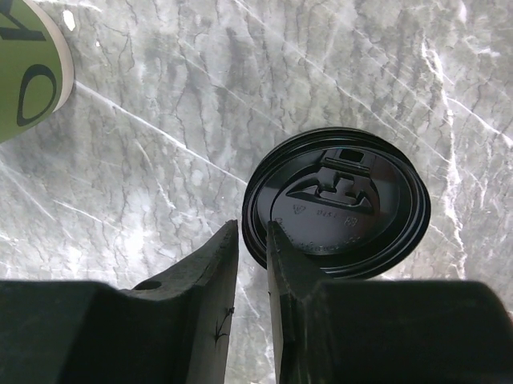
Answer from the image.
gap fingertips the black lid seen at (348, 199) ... 5.7 cm
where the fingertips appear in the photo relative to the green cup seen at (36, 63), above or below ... below
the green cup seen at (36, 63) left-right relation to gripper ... left
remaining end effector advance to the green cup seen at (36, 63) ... 3.8 cm
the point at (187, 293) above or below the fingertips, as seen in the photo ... below
